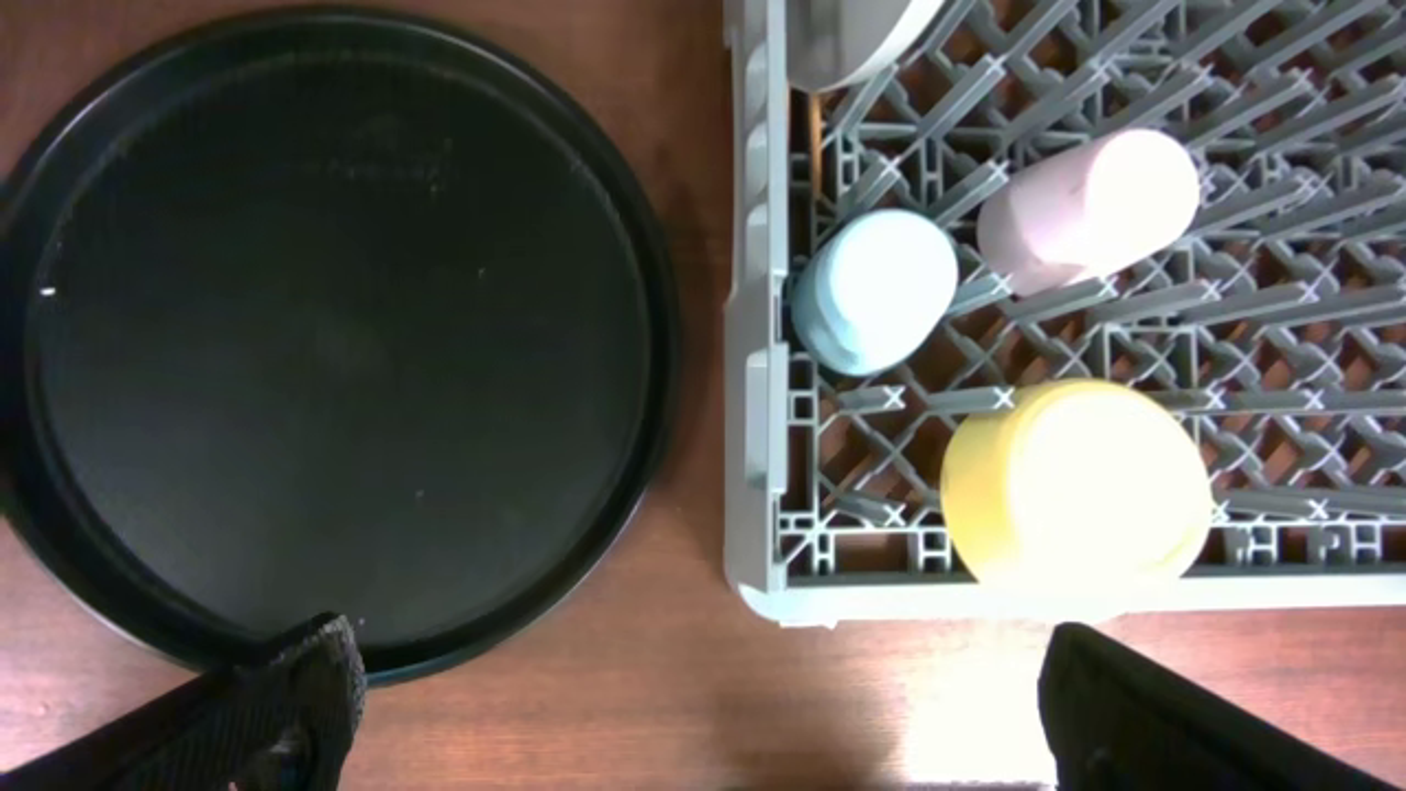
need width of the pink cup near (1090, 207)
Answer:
approx. 6.2 cm
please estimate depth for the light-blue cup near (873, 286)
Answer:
approx. 31.4 cm
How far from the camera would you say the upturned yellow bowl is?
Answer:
approx. 31.3 cm
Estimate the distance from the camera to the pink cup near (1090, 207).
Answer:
approx. 32.4 cm
